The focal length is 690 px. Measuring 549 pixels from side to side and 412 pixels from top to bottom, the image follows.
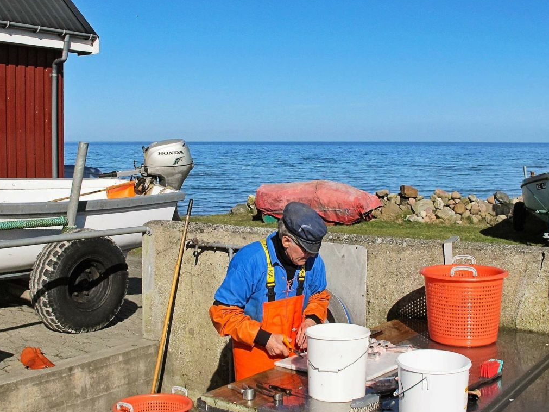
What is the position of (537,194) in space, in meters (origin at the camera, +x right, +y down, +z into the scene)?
(6.54, -0.29, 17.38)

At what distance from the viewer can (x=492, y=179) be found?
5173 cm

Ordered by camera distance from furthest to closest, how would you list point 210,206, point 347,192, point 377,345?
point 210,206 > point 347,192 > point 377,345

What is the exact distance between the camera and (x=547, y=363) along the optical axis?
403cm

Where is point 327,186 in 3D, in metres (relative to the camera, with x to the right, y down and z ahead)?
(1.54, -0.58, 20.22)

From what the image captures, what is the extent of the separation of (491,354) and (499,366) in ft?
1.57

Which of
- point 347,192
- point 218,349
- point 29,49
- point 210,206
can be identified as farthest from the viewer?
point 210,206

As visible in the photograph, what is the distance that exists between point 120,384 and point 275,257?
9.84 ft

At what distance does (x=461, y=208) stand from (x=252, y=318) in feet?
57.8

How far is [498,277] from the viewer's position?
4122 mm

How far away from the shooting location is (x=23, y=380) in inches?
222

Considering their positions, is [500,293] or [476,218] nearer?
[500,293]

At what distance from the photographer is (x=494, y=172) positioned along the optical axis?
6038 centimetres

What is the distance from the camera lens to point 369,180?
50.7 m

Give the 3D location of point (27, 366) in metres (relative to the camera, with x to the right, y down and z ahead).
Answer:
(-2.17, 1.40, 6.04)

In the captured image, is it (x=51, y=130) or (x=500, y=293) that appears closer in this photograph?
(x=500, y=293)

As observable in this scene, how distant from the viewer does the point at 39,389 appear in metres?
5.78

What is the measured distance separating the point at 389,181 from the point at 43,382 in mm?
45885

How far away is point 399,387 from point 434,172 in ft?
195

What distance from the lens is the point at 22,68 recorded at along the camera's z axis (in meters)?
10.9

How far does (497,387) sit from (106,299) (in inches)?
200

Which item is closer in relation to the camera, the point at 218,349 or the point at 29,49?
the point at 218,349

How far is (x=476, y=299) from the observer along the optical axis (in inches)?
160
